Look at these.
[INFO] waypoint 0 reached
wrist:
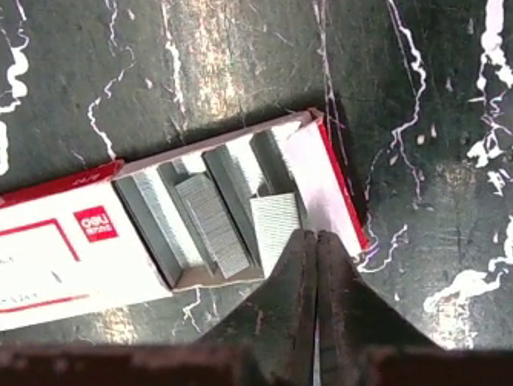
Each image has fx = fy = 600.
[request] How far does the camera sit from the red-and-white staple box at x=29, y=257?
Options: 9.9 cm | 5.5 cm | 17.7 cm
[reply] 17.7 cm
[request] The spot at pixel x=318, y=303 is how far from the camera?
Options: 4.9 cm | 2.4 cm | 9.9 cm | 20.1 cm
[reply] 9.9 cm
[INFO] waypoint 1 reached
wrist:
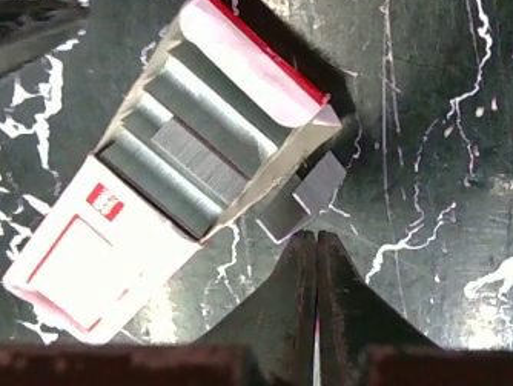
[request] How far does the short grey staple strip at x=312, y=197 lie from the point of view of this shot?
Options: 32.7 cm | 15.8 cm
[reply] 15.8 cm
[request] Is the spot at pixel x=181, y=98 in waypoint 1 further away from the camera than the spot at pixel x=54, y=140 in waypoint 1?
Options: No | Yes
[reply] No
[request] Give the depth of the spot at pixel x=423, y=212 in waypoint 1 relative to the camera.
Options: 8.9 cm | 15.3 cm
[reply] 15.3 cm
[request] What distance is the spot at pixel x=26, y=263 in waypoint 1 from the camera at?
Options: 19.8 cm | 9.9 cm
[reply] 19.8 cm
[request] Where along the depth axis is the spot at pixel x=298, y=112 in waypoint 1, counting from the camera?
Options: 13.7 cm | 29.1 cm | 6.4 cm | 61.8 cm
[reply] 13.7 cm
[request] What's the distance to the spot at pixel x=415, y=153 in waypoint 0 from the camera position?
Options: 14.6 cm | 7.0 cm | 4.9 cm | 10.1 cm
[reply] 14.6 cm
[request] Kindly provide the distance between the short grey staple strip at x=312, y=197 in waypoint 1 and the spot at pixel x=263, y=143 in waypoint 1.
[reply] 2.0 cm
